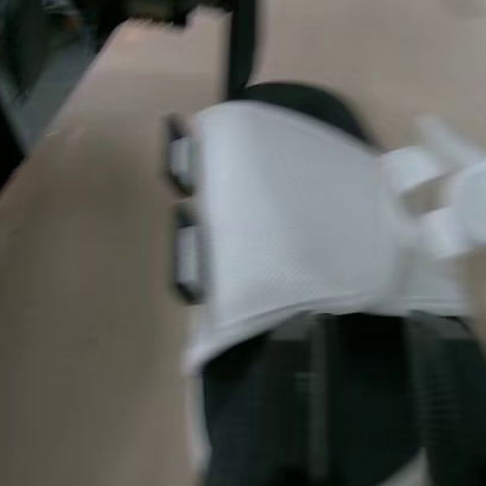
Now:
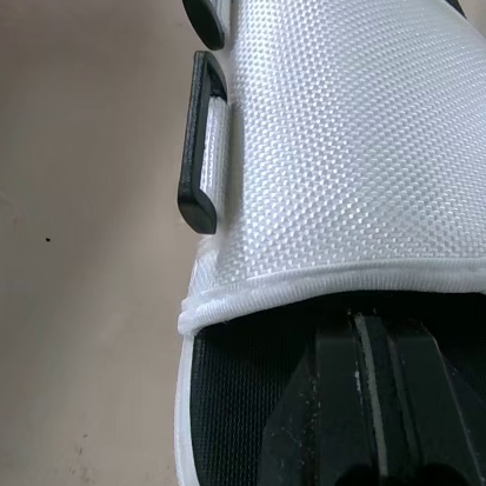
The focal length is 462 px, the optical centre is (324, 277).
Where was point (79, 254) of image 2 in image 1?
[124, 345]
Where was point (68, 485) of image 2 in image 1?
out of view
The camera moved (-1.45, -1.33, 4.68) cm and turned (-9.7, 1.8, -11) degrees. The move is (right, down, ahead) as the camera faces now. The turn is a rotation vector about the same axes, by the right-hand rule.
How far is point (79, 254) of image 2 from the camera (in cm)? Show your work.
Match in image 1: (124, 345)
Lens distortion: small
Without the rotation = (124, 345) rotated by (9.7, -1.8, 11) degrees = (105, 226)
Disparity in y = 226 - 254 = -28 px
Pixels from centre = 226 - 277 = -51 px
Depth = (focal length * move down - pixels from centre * move ahead) / disparity = (462 * (-1.33) - (-51) * 4.68) / (-28) = (-614.46 - (-238.68)) / (-28) = -375.78 / (-28) = 13.4 cm
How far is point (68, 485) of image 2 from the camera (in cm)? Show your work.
Match in image 1: out of view, so can't triangulate
Depth ≈ 10.0 cm
